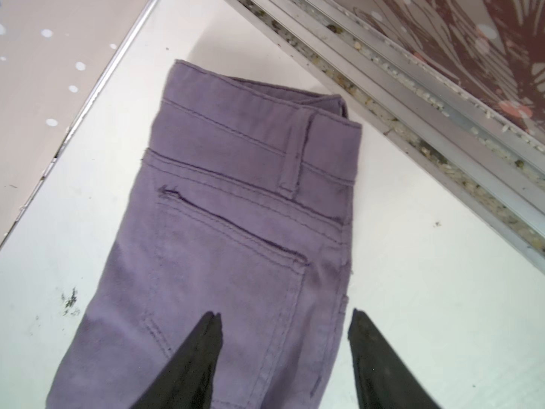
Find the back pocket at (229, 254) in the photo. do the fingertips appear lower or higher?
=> The fingertips are lower in the photo.
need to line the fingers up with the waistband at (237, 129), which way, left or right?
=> Should be left.
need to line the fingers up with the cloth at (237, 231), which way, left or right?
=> Should be left.
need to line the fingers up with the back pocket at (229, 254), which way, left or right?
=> Should be left.
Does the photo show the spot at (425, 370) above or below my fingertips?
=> The spot at (425, 370) appears below the fingertips in the photo.
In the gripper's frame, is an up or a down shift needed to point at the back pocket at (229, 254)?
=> Go down.
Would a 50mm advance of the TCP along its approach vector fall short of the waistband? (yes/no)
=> yes
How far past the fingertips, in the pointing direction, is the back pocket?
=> Looks like 78mm.
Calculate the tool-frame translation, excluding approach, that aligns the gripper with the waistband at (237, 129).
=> It's 34mm left and 38mm up.
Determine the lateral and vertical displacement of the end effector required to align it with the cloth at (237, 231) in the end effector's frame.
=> Go 34mm left and 22mm down.
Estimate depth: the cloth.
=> Maybe 180mm.
